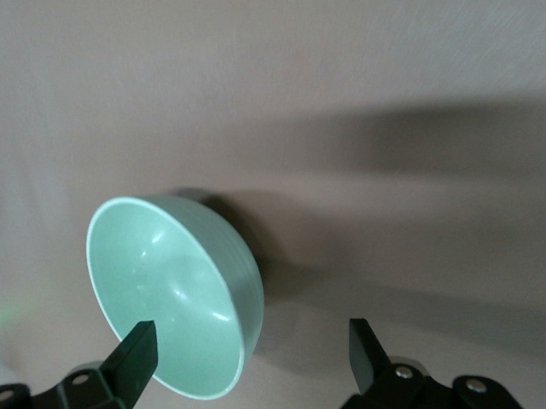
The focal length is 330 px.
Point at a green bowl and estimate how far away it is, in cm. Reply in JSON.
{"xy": [169, 263], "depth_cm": 24.9}
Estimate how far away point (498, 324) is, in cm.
15.2
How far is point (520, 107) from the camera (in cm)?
12.5
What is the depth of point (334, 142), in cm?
16.8
